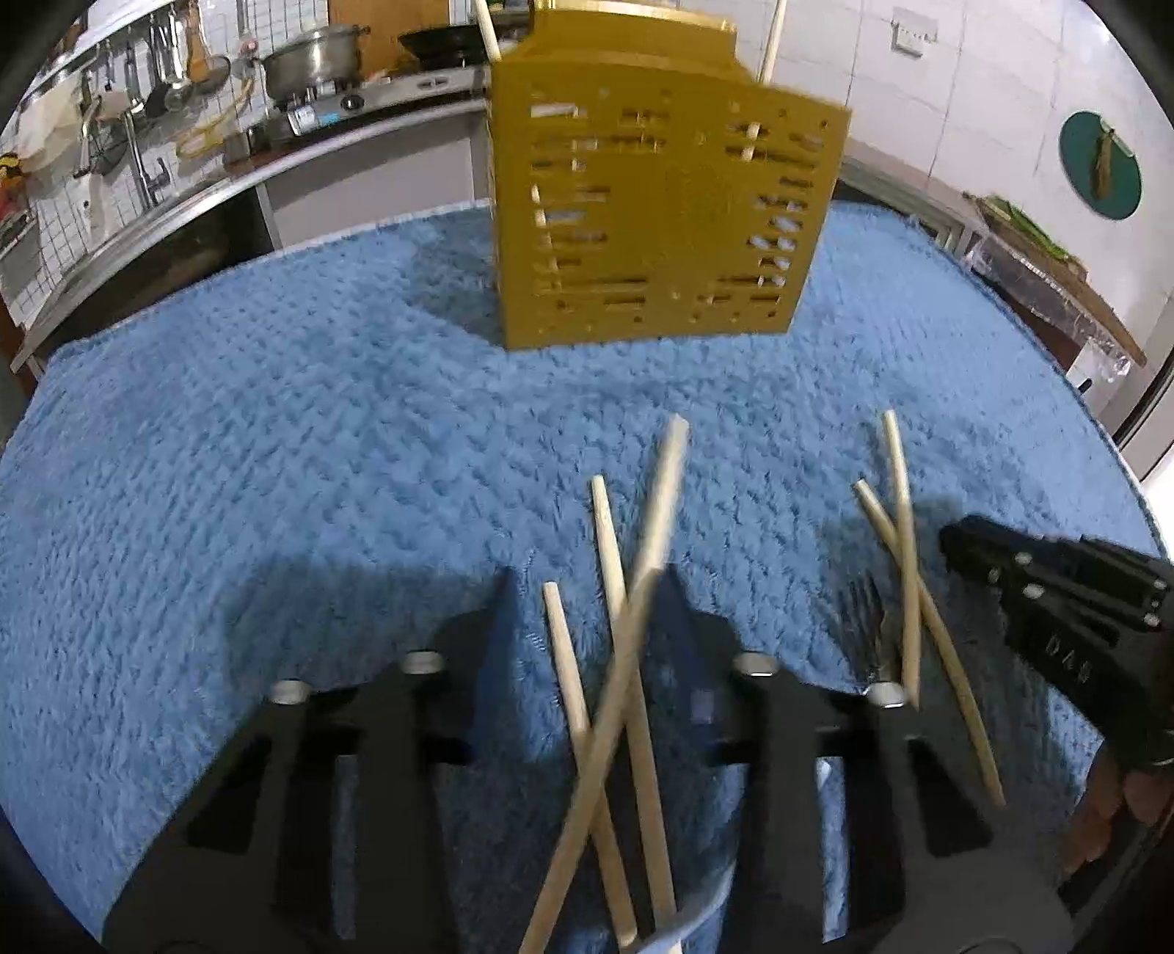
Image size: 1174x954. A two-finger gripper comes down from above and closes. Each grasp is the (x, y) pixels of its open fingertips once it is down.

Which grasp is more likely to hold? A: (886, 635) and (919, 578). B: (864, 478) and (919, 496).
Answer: B

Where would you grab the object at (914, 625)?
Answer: [[841, 473], [930, 514]]

